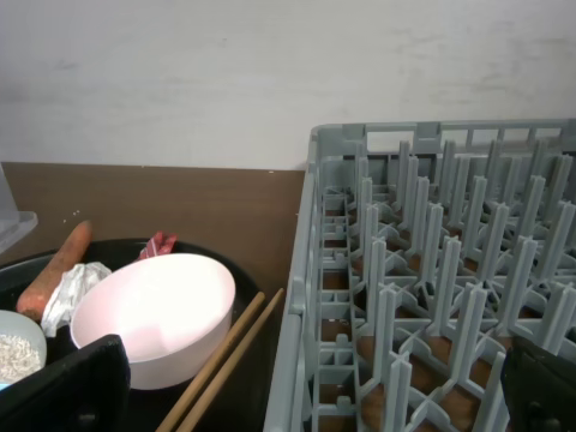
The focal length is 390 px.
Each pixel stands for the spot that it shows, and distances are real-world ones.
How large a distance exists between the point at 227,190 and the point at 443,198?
12.32 inches

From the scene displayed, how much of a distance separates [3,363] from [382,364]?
29.0cm

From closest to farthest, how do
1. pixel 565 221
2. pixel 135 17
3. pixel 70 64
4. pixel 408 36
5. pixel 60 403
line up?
1. pixel 60 403
2. pixel 565 221
3. pixel 408 36
4. pixel 135 17
5. pixel 70 64

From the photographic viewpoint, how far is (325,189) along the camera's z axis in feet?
1.75

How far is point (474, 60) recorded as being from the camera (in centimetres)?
51.2

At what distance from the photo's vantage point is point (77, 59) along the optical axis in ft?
2.10

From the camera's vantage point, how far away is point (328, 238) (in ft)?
1.41

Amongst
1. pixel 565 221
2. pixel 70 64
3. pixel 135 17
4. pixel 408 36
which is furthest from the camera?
pixel 70 64

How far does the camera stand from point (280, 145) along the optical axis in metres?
0.64

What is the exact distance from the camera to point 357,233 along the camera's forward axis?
1.414 feet

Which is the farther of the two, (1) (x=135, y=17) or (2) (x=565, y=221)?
(1) (x=135, y=17)

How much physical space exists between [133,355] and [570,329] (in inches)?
13.55

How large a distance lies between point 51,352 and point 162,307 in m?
0.09

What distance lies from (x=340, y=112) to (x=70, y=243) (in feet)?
1.30

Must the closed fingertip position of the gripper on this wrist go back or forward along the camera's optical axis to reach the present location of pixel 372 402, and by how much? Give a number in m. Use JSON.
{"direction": "forward", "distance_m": 0.152}

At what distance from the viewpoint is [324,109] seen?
59.2cm

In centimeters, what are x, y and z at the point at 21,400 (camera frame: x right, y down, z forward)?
(-4.3, 3.0, 6.5)

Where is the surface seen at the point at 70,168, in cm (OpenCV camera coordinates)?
(-39.5, -8.7, 72.9)

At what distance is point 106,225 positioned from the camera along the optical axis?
53.0cm

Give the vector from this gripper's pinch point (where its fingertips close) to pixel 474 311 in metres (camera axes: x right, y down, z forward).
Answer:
(0.110, 0.024, 0.137)

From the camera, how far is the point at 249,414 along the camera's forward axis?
0.877 feet

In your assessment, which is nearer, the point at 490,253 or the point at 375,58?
the point at 490,253

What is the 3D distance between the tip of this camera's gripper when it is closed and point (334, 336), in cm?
22.1

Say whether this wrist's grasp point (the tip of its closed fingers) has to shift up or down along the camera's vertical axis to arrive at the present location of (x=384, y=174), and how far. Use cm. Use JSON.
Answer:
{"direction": "up", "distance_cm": 9.2}

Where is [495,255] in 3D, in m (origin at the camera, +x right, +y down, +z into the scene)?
(0.183, 0.034, 0.332)

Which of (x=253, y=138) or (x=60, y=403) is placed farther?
(x=253, y=138)

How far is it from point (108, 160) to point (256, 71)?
333mm
